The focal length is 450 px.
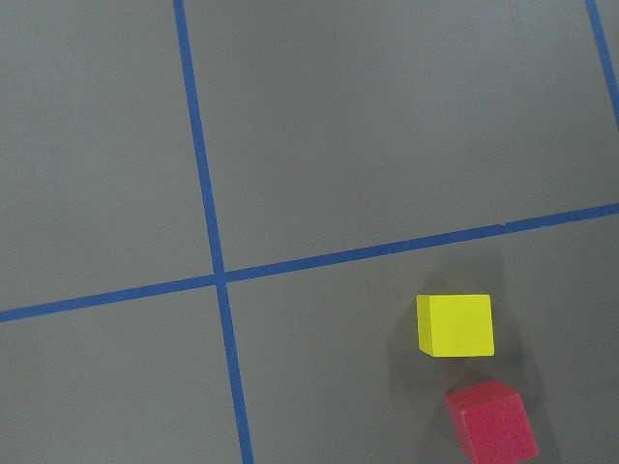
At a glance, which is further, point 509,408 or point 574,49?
point 574,49

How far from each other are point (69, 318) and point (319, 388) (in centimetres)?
24.3

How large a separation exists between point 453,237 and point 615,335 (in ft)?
0.565

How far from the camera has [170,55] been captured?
44.3 centimetres

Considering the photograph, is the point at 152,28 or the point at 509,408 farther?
the point at 152,28

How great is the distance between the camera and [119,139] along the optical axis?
0.436 meters

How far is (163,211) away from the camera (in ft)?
1.407

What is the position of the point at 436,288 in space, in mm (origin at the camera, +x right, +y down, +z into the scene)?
(118, 51, 417)

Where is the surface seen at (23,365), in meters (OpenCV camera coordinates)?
(-0.267, 0.123, 0.418)

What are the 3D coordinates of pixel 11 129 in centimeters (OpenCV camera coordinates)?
(-29.3, -10.3, 44.0)

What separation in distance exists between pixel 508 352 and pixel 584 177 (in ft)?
0.593

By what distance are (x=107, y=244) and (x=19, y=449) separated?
0.204 metres

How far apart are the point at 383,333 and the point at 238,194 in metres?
0.188

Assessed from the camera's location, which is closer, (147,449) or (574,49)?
(147,449)

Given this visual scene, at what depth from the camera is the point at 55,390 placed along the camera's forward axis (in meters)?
0.415

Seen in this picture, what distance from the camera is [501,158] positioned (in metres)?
0.427

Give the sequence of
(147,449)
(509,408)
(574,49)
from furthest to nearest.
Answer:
(574,49) → (147,449) → (509,408)

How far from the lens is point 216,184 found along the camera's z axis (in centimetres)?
43.0

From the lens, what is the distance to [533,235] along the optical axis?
42.0cm

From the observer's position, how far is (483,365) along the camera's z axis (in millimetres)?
409

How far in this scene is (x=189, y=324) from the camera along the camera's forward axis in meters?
0.418

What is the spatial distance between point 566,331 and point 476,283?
9.2 centimetres

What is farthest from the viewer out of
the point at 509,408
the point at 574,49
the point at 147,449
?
the point at 574,49
